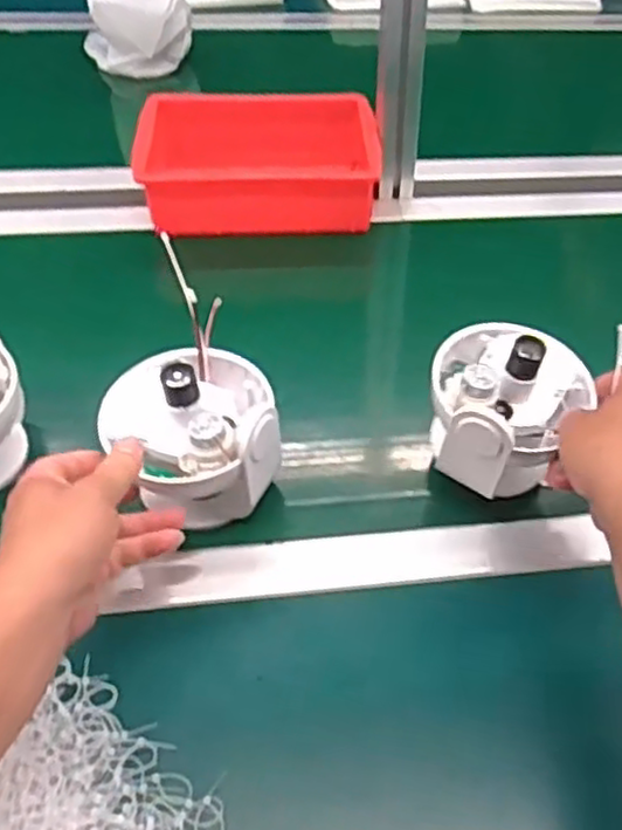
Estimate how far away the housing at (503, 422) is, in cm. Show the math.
Opposite edges: (504, 322), (504, 499)
Actual size ≈ 12.7 cm
Size in the image = 499 − 322 = 177 px
Focal length ≈ 790 px
Depth = focal length × actual size / size in the image = 790 × 12.7 / 177 = 56.7 cm
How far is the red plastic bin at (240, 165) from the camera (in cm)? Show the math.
Opposite edges: (130, 163), (381, 163)
Actual size ≈ 26.9 cm
Size in the image = 381 − 130 = 251 px
Depth = focal length × actual size / size in the image = 790 × 26.9 / 251 = 84.7 cm
